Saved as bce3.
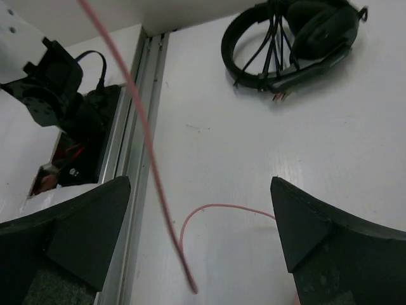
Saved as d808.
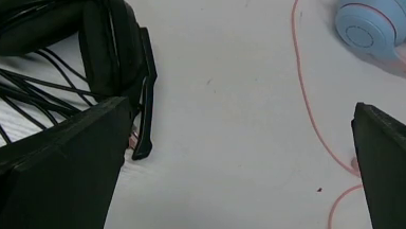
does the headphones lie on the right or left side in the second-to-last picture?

right

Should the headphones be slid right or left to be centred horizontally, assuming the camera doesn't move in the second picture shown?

left

